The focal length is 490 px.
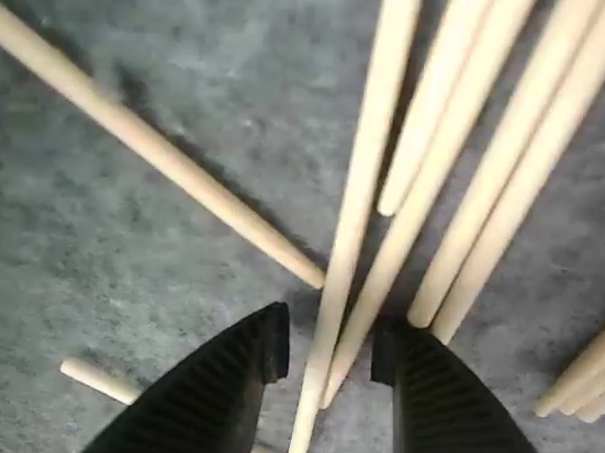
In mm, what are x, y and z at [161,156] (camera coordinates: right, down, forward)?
(-27, -13, 97)

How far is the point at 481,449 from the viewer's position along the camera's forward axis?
0.261ft

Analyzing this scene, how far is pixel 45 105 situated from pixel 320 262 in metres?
0.064

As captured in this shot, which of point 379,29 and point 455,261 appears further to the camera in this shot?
point 455,261

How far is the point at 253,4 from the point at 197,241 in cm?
5.4

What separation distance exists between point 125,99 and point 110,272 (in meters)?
0.048

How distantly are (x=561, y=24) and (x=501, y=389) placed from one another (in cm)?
9.2

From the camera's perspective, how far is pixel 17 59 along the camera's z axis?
9.6 cm

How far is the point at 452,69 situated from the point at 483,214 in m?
0.029

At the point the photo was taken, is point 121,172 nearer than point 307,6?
No

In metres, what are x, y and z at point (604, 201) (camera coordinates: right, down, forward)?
(0.057, -0.005, 0.091)

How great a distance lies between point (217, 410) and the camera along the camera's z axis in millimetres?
91

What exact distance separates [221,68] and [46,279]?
3.08 inches

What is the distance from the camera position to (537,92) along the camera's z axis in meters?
0.076

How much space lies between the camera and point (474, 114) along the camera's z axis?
0.082m

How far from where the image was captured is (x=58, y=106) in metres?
0.100

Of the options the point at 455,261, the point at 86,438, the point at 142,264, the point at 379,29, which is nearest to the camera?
the point at 379,29

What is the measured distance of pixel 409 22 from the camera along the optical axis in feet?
0.250

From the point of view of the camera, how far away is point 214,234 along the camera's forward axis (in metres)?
0.113

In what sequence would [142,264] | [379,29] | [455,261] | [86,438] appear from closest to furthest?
[379,29] < [455,261] < [142,264] < [86,438]

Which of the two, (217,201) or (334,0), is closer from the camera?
(334,0)

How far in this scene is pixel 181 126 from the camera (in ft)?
0.321

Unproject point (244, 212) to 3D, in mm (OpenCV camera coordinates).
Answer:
(-12, -3, 104)
